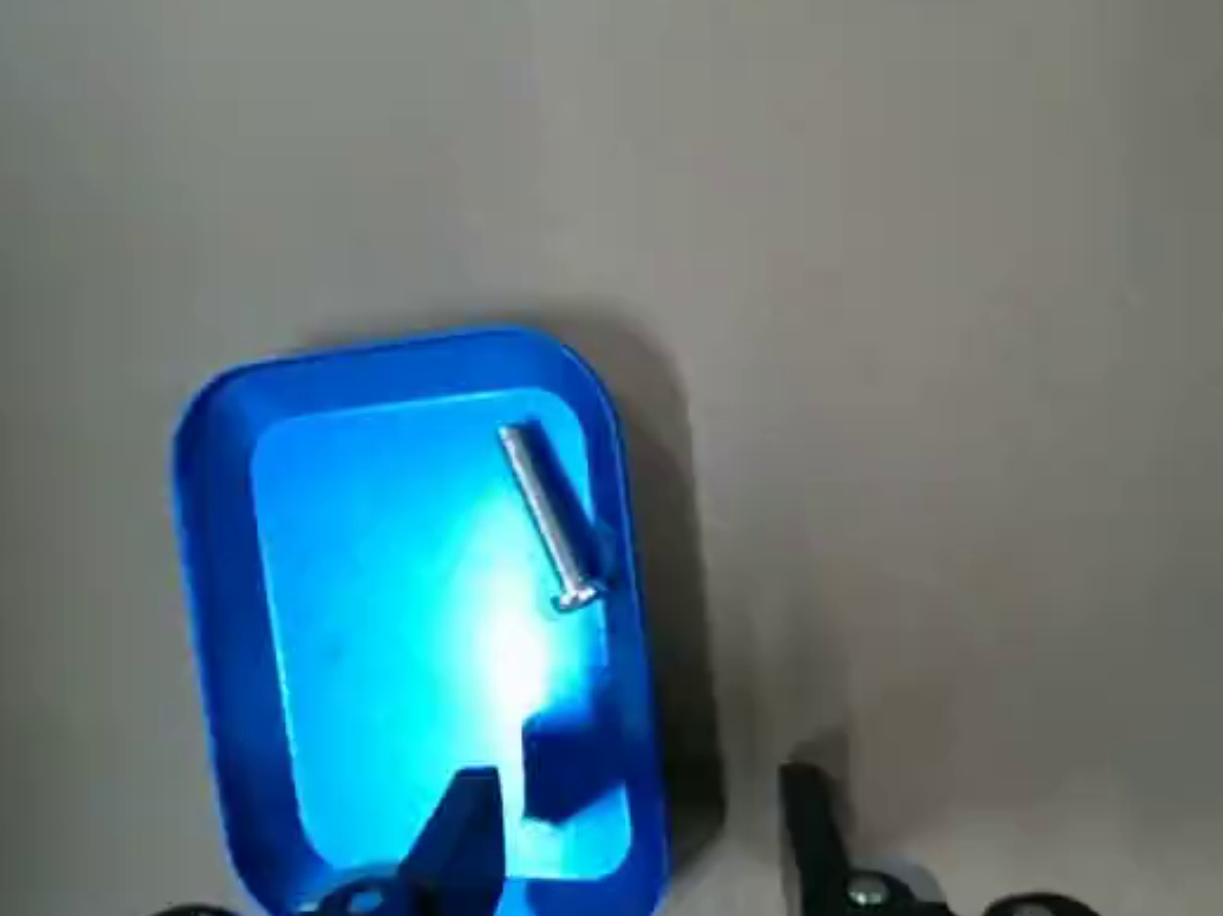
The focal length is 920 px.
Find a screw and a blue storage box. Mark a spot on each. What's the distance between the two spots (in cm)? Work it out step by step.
Screw: pixel (520, 442), depth ≈ 15.6 cm
Blue storage box: pixel (378, 631), depth ≈ 17.2 cm
Gap across the image ≈ 4.6 cm
Depth gap = 17.2 - 15.6 = 1.6 cm
Distance = √(gap across the image² + depth gap²) = √(4.6² + 1.6²) = 4.9 cm
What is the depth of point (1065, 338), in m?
0.137
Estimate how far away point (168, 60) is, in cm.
17.6
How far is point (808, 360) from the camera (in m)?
0.148
